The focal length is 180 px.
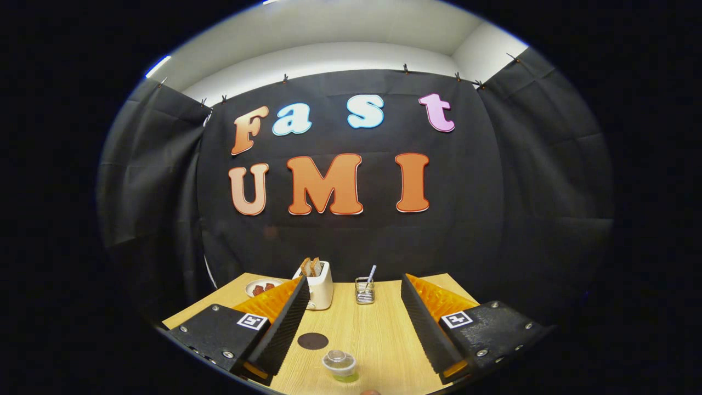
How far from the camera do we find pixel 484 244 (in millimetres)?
751

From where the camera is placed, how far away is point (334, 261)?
828 millimetres

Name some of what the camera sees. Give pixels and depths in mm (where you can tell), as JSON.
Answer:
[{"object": "wire holder", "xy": [364, 291]}, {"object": "small clear cup", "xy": [340, 365]}, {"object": "light wooden table", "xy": [378, 334], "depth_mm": 418}, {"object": "cream toaster", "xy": [317, 288], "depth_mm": 554}, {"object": "dark round coaster", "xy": [312, 340]}]

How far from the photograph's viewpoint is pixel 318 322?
19.58 inches

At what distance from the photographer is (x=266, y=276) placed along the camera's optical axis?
88.6 cm

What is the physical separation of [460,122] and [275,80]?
1.241 meters

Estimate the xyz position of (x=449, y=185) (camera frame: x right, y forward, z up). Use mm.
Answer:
(447, 772, 107)

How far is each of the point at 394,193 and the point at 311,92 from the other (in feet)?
2.667

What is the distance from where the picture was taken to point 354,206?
796 mm

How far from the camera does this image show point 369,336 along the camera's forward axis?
0.413 meters

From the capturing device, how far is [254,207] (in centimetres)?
86.6

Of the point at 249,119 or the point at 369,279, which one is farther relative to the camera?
the point at 249,119

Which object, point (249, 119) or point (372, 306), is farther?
point (249, 119)

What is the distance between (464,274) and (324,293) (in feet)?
2.378

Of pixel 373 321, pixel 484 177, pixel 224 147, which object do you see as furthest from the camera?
pixel 224 147

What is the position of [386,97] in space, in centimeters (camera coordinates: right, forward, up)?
(16.5, 79.2, 65.9)

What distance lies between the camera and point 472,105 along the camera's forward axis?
768 millimetres

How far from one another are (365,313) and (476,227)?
696 mm
